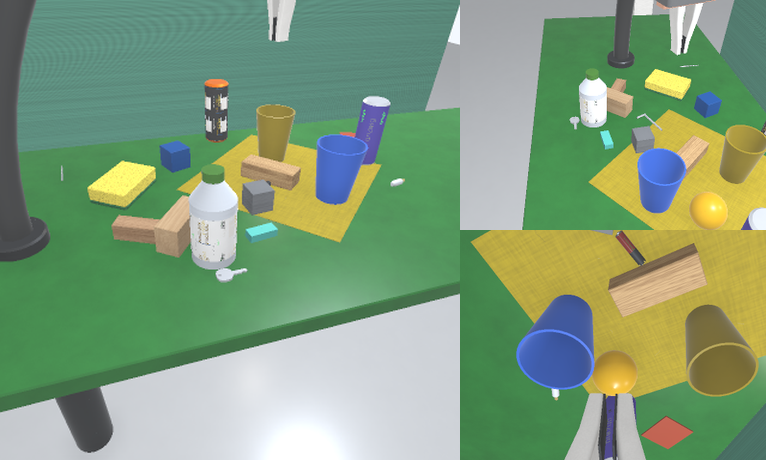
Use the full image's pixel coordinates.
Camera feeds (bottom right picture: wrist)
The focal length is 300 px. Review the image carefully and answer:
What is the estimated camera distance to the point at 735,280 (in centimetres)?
38.2

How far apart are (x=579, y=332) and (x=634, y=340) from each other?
131 millimetres

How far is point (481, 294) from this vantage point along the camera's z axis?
1.366ft

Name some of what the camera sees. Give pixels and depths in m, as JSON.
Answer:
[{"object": "battery", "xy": [630, 248], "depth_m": 0.357}, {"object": "ball", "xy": [614, 373], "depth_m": 0.406}, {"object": "plug", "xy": [555, 393], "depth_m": 0.502}, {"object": "cup", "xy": [559, 350], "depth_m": 0.408}]

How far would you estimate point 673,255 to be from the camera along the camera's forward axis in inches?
14.07

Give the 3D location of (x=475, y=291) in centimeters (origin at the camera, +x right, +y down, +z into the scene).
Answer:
(-17.9, -6.8, 41.5)

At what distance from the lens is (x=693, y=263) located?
339mm

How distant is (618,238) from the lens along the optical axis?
0.35 m

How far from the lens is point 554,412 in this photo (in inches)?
21.55

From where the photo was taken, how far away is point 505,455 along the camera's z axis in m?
0.63

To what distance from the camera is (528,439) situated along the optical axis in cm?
59.9

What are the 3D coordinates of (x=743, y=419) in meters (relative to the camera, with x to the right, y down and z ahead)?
(0.240, 0.136, 0.533)
